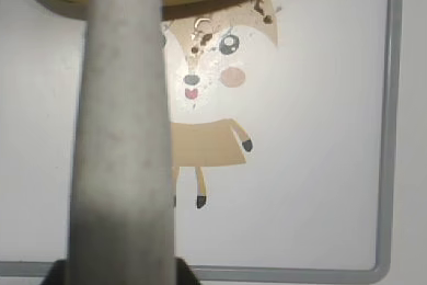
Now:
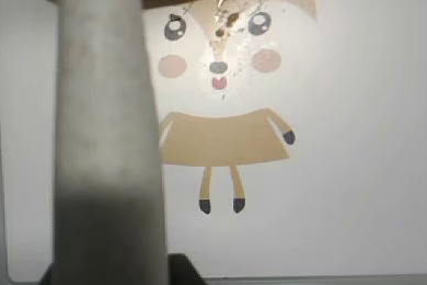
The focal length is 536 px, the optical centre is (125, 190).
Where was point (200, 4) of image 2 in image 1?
[180, 23]
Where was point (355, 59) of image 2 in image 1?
[307, 83]
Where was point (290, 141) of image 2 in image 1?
[248, 149]
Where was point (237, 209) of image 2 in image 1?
[199, 205]
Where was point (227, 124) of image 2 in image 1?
[195, 130]
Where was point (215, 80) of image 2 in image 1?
[187, 91]
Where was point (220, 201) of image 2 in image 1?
[185, 197]
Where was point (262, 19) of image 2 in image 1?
[232, 40]
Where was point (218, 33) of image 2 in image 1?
[193, 50]
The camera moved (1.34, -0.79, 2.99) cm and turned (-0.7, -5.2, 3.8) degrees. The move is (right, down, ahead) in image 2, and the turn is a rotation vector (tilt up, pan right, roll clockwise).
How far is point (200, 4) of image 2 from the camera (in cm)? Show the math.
Match in image 1: (180, 23)
Lens distortion: small
Without the rotation = (180, 23) rotated by (0.7, 5.2, -3.8) degrees = (218, 9)
Shift in x = 218 - 200 = 18 px
Pixels from centre = 218 - 125 = 93 px
Depth = (focal length · move right - pixels from centre · move ahead) / shift = (536 · 1.34 - 93 · 2.99) / 18 = (718.24 - 278.07) / 18 = 440.17 / 18 = 24.5 cm
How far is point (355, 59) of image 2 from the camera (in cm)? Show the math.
Match in image 1: (307, 83)
Lens distortion: small
Without the rotation = (307, 83) rotated by (0.7, 5.2, -3.8) degrees = (356, 58)
Shift in x = 356 - 355 = 1 px, too small to triangulate
Estimated depth ≈ 24.6 cm
